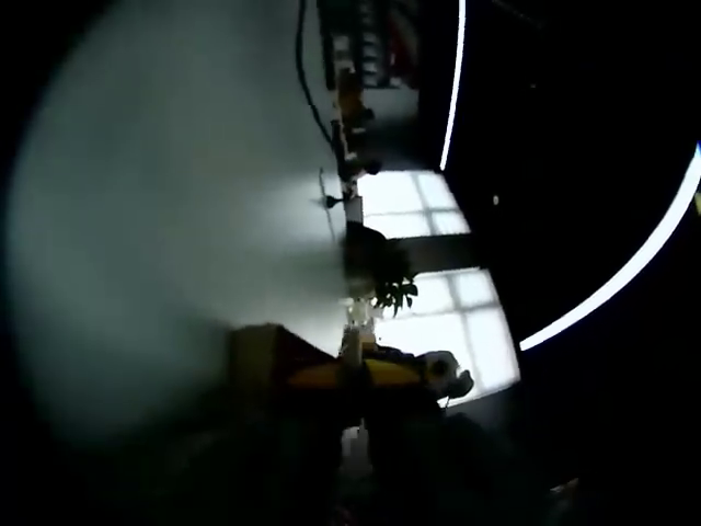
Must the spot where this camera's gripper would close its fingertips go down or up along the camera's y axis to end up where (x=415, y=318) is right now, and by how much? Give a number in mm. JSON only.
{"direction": "down", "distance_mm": 688}

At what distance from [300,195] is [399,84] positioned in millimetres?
5010

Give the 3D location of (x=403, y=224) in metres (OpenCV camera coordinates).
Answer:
(0.751, -0.582, 3.599)

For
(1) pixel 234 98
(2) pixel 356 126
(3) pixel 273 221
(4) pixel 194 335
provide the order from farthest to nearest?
(2) pixel 356 126
(3) pixel 273 221
(1) pixel 234 98
(4) pixel 194 335

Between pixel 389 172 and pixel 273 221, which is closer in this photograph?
pixel 273 221

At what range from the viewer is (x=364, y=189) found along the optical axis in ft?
13.399

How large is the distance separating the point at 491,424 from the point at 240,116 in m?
3.438

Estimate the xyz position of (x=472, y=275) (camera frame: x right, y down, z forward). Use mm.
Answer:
(1680, 221, 3022)

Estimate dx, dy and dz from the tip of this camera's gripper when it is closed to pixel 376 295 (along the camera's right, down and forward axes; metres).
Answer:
(0.094, 0.114, 0.944)

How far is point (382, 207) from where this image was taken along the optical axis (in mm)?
3812

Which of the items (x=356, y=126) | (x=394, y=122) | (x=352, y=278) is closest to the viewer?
(x=352, y=278)

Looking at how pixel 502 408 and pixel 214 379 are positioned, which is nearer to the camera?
pixel 214 379

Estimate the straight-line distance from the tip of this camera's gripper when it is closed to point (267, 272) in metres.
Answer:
0.143

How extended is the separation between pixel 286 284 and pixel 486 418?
3.182 meters

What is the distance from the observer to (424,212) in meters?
3.711

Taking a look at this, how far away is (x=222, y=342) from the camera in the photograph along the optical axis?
128 millimetres

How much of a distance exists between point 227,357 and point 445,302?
10.031ft

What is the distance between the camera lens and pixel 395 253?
1.123 m

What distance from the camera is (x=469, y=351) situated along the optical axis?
99.18 inches

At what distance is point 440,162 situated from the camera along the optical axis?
419.1cm

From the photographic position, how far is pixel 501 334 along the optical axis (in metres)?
2.568

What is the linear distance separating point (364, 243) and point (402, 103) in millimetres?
4631

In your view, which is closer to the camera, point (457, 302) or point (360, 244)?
point (360, 244)

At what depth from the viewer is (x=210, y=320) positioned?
12.0 cm

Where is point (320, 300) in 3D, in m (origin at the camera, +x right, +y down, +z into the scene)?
(-0.080, 0.088, 0.493)

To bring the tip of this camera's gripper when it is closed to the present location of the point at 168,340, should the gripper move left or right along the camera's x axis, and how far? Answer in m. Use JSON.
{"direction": "left", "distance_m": 0.090}

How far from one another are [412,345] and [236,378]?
9.150ft
